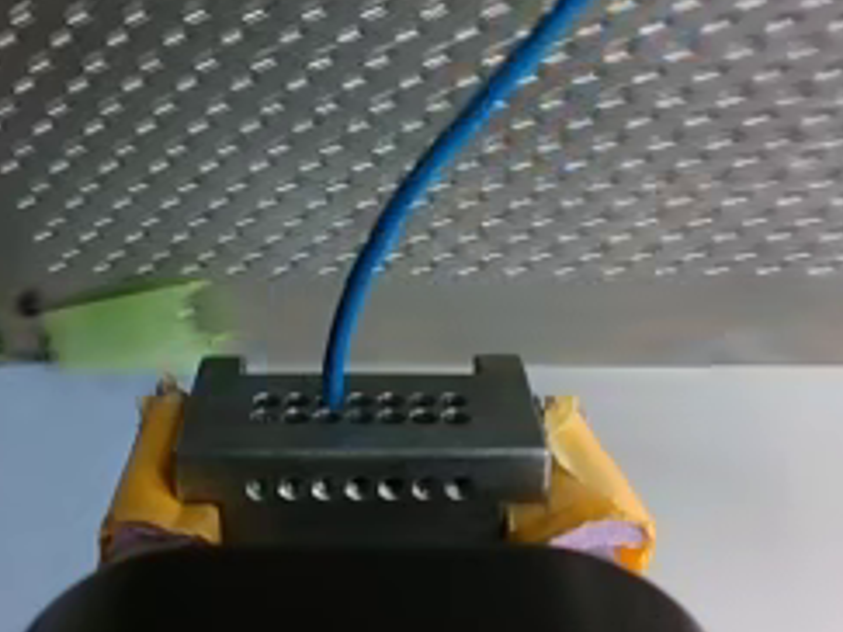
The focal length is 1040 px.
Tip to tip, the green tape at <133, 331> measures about 7.7 centimeters.
